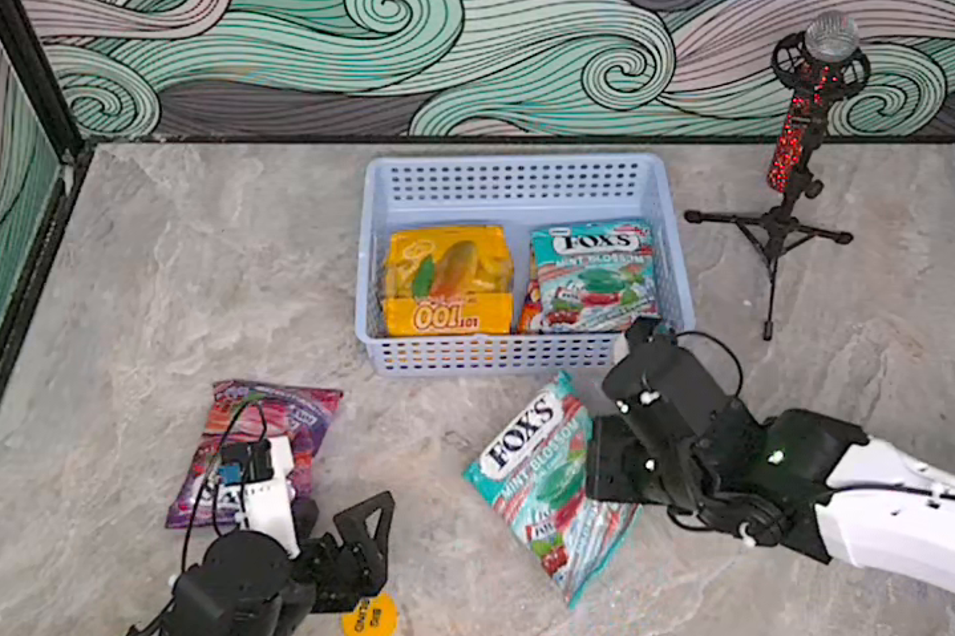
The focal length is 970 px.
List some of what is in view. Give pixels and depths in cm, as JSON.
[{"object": "red microphone on tripod", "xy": [826, 63], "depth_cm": 96.2}]
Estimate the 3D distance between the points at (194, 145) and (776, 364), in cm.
76.1
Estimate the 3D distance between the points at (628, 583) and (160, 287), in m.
0.597
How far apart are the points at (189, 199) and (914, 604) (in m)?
0.889
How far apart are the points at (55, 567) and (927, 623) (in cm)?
78.7
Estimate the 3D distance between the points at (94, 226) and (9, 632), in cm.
46.9
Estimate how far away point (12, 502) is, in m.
0.924
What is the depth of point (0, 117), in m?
1.120
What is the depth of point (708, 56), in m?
1.184
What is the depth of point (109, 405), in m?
0.995
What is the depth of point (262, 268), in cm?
111.1
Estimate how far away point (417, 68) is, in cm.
119.5
